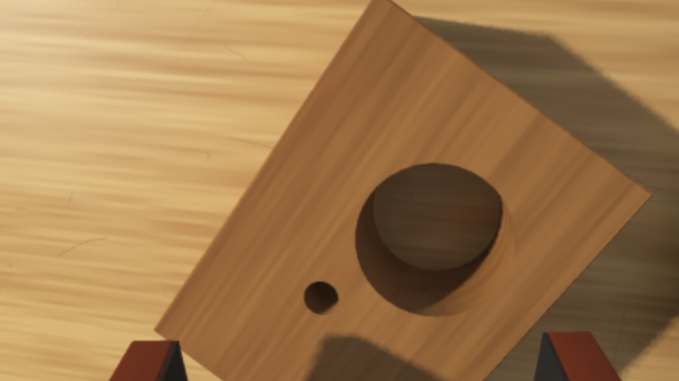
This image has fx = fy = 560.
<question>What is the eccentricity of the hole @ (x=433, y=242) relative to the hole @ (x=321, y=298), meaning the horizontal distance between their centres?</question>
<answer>1.2 inches</answer>
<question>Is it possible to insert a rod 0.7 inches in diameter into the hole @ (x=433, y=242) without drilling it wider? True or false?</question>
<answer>True</answer>
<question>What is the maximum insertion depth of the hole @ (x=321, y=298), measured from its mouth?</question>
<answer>0.6 inches</answer>
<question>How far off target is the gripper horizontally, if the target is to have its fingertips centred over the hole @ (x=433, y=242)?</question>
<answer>1.0 inches</answer>
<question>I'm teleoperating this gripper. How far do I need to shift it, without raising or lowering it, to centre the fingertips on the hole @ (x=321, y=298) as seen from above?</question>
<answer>0.6 inches</answer>
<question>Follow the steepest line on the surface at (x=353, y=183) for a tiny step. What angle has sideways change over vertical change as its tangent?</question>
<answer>90 degrees</answer>
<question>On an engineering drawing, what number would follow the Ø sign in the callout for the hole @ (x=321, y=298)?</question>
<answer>0.3 inches</answer>
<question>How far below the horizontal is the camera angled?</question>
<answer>76 degrees</answer>
